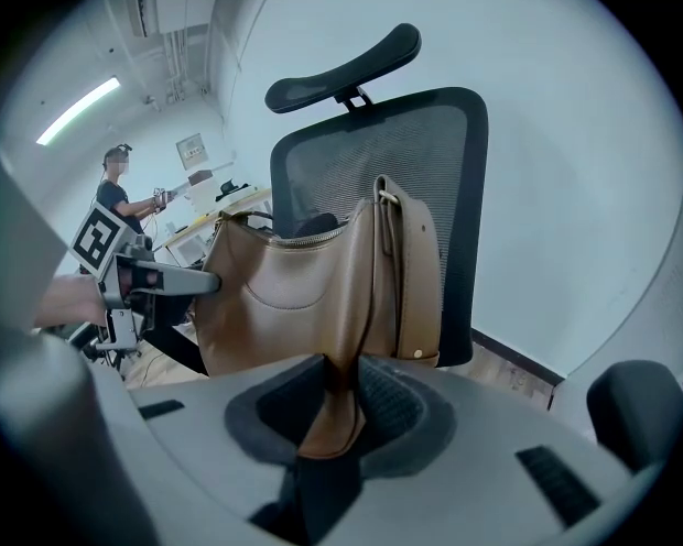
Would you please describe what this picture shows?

A gripper holds part of a brown handbag in front of a black office chair with a headrest, while a person stands near a table in the background of a white-walled room.

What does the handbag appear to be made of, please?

Leather or a leather-like material

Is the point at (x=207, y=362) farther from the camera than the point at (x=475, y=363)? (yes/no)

no

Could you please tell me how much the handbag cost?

I'm afraid the photo doesn't show what the handbag cost.

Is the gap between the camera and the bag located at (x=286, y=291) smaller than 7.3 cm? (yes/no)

no

